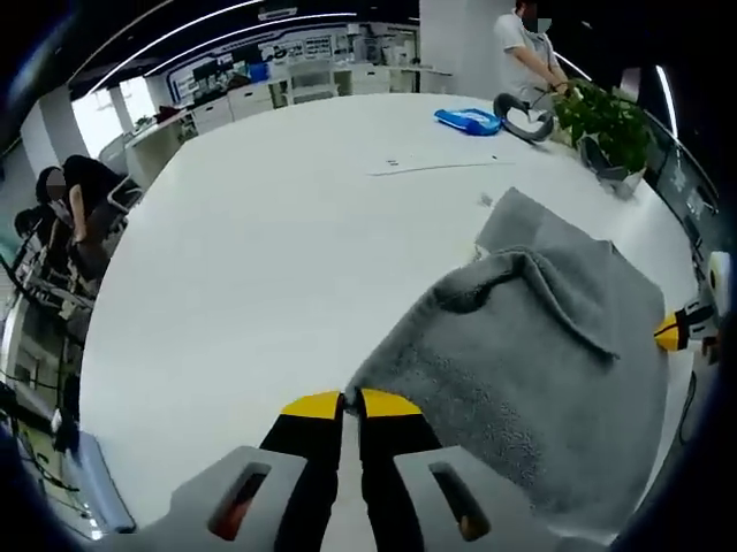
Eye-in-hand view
Query: Which is at a greater distance from the camera, point [336, 243] or point [351, 477]?
Result: point [336, 243]
Query: How far away from the viewer does point [386, 230] sit?
Result: 9.3 inches
Query: What distance separates point [415, 398] from point [275, 90]?
Result: 108.4 inches
Query: i need the depth for point [415, 398]
Result: 4.8 inches
Query: Compute the depth of point [210, 154] in camera coordinates.
Result: 17.3 inches
Query: Point [275, 90] — depth?
Result: 71.1 inches
Query: Point [210, 154] from point [454, 480], distance?
Result: 25.5 inches
